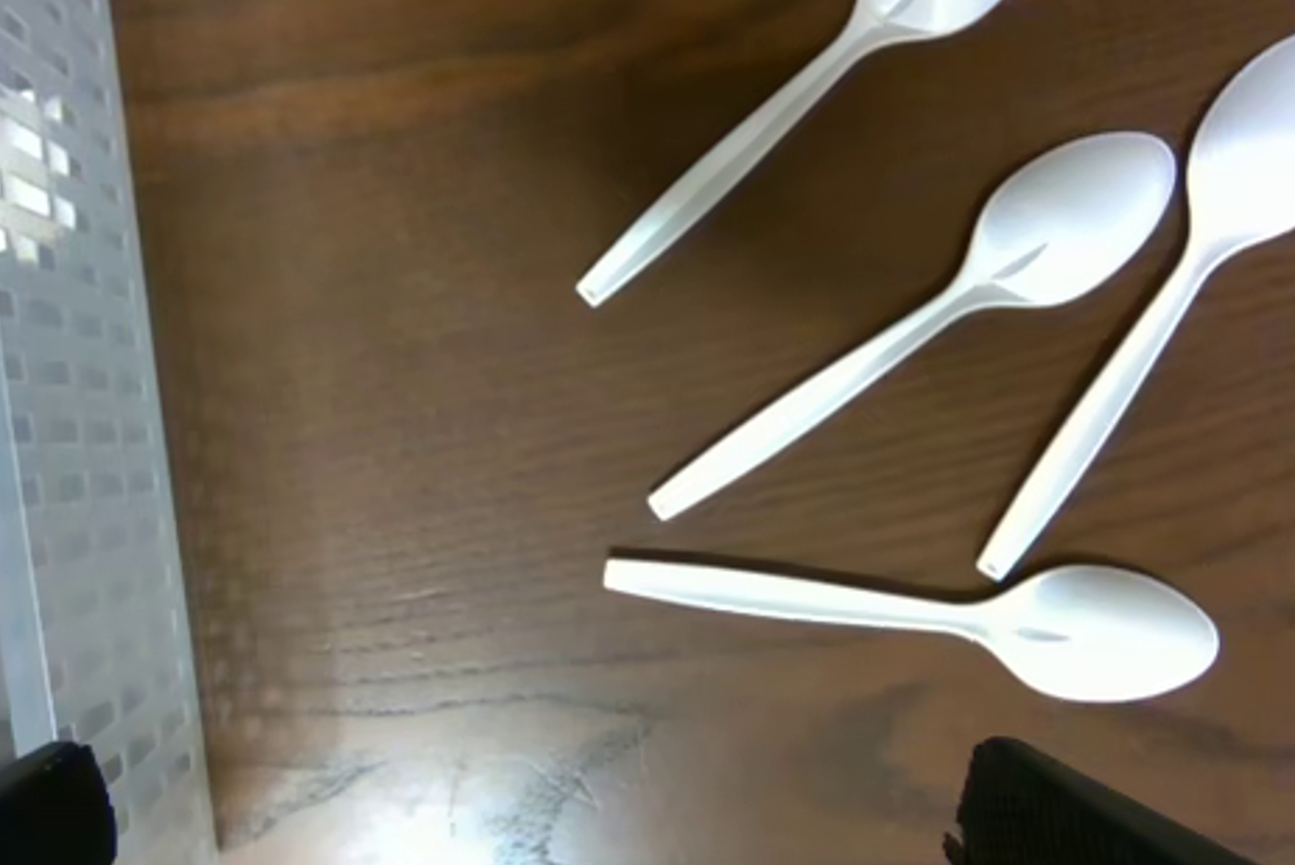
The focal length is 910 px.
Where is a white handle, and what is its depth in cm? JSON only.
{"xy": [1106, 398], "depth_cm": 24.4}
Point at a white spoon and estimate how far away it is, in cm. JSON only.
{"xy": [1095, 631], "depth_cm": 24.5}
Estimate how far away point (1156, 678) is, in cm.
24.6
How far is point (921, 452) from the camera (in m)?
0.250
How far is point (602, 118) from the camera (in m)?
0.252
